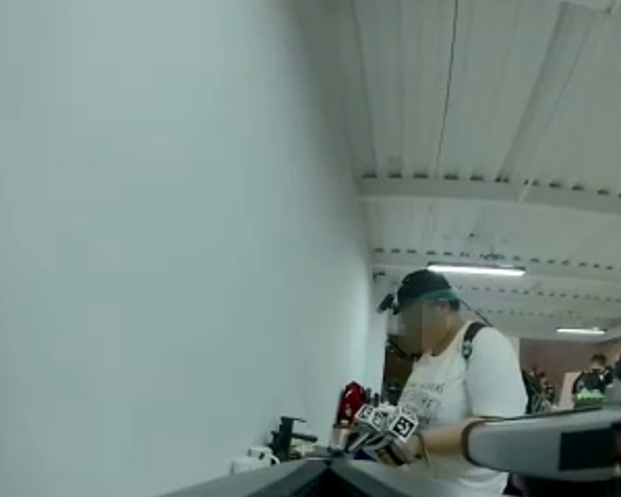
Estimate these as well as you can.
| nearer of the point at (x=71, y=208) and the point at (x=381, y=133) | point at (x=71, y=208) |
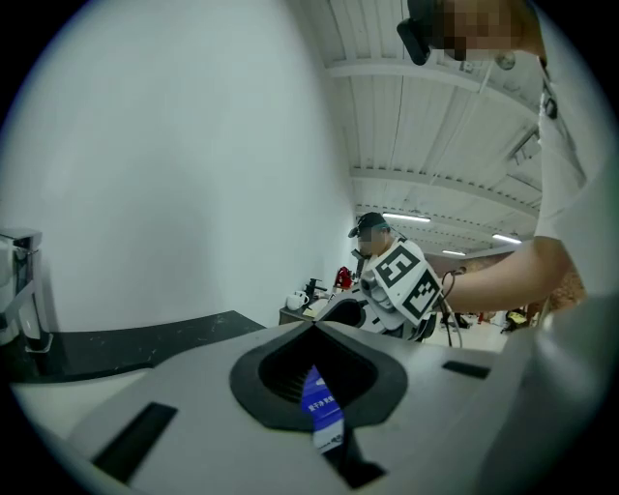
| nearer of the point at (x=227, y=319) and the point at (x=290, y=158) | point at (x=227, y=319) |
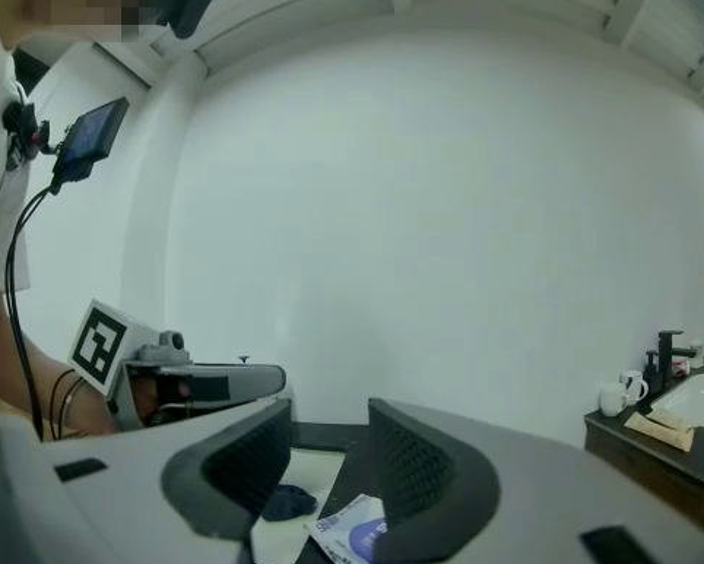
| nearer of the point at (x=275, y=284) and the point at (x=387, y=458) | point at (x=387, y=458) |
